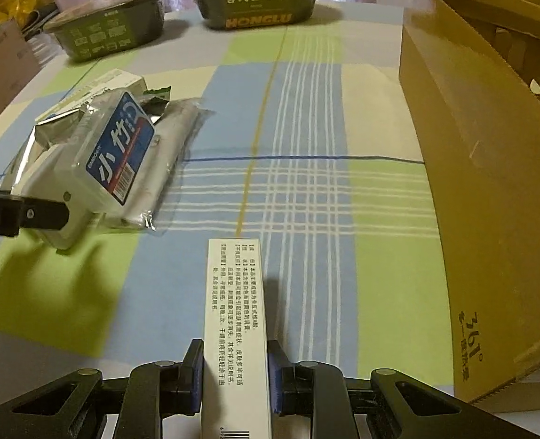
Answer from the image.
Give the depth of the open cardboard box @ x=495, y=184 relative to the camera.
A. 19 cm B. 14 cm
B
What's the range from the camera to the surface at x=461, y=168?
A. 144 cm B. 18 cm C. 36 cm D. 72 cm
B
As seen in the photo, which lies farther from the camera: the surface at x=431, y=174 or the long white medicine box @ x=235, y=315?
A. the long white medicine box @ x=235, y=315 B. the surface at x=431, y=174
B
What is the direct line distance between the surface at x=431, y=174 and the open cardboard box @ x=495, y=184?
A. 11 cm B. 3 cm C. 7 cm D. 4 cm
A
